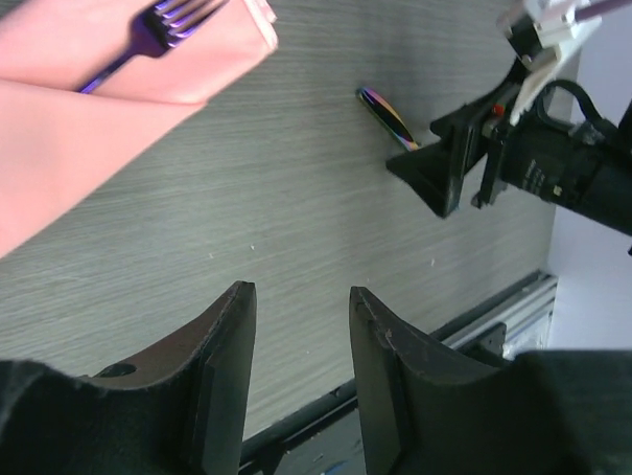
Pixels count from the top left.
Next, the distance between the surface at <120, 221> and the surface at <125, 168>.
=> around 32 millimetres
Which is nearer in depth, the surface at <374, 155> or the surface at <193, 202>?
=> the surface at <193, 202>
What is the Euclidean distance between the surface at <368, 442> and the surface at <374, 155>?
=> around 308 millimetres
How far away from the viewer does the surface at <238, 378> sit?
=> around 110 millimetres
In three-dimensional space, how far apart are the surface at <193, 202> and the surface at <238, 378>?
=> around 188 millimetres
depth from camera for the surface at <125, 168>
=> around 243 millimetres
